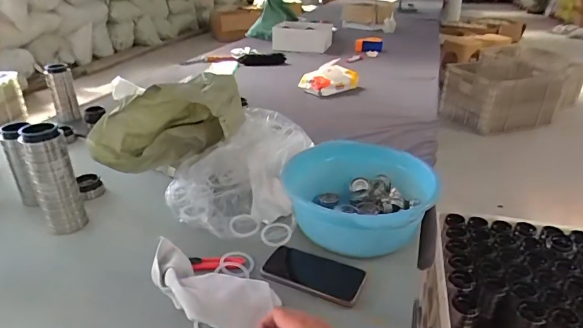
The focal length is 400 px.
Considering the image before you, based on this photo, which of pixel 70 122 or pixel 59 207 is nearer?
pixel 59 207

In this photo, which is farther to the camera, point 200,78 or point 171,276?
point 200,78

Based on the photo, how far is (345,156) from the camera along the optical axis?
2.724ft

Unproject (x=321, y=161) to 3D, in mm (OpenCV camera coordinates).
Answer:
(64, -5, 833)

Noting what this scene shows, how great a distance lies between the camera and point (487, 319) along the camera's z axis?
3.297ft

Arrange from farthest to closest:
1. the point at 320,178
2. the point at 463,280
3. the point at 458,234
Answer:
1. the point at 458,234
2. the point at 463,280
3. the point at 320,178

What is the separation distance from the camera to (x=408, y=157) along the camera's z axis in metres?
0.82

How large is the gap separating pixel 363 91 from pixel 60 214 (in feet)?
3.68

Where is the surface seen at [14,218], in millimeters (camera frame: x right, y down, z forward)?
(-609, 120, 885)

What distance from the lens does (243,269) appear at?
68.3 cm

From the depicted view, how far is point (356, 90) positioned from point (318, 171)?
792 mm

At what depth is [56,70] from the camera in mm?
1227

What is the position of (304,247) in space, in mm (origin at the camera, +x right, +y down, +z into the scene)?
(24, 151, 725)

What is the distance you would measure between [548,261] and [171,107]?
1.09m

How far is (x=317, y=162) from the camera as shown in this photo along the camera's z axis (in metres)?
0.83

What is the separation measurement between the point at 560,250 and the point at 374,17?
6.593ft

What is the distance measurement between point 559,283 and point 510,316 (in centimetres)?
18.0

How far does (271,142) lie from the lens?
33.34 inches

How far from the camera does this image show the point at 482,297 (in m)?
1.02

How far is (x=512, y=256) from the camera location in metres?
1.13

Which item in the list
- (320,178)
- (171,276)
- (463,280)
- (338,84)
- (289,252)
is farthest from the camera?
(338,84)

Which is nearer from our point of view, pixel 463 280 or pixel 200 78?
pixel 200 78

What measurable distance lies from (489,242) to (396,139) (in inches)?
16.74
